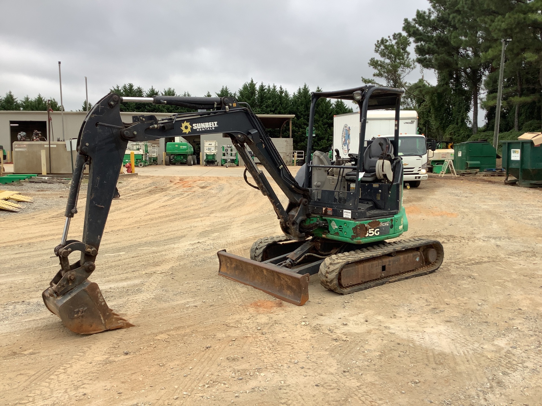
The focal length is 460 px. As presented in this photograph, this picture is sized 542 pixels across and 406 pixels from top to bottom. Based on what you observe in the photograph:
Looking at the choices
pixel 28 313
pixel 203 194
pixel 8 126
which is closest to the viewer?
pixel 28 313

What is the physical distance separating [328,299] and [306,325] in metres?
0.97

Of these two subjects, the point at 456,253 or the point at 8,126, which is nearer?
the point at 456,253

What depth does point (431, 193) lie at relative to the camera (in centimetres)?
1752

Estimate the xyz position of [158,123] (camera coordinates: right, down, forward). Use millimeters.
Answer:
(-1244, -882, 5137)

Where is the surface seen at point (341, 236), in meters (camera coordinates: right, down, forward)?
(0.99, 0.48, 6.55)

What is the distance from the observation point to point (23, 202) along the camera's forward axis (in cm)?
1407

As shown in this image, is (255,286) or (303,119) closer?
(255,286)

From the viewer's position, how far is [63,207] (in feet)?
46.1

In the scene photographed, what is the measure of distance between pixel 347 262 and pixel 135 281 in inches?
123

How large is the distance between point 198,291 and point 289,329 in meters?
1.79

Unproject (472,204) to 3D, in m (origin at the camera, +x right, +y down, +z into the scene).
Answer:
(6.32, 0.06, 14.56)

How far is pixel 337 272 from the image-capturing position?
5.98 metres

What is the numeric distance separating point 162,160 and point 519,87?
2778 centimetres

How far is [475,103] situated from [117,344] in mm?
40528

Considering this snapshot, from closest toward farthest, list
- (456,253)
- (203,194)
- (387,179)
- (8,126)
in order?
(387,179) → (456,253) → (203,194) → (8,126)

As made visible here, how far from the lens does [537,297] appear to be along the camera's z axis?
614cm

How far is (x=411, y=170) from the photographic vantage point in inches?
747

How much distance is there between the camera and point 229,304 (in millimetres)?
5789

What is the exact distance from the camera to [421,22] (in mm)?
39125

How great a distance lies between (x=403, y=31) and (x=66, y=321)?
42165 millimetres

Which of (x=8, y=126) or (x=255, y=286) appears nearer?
(x=255, y=286)

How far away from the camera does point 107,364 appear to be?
13.6 ft
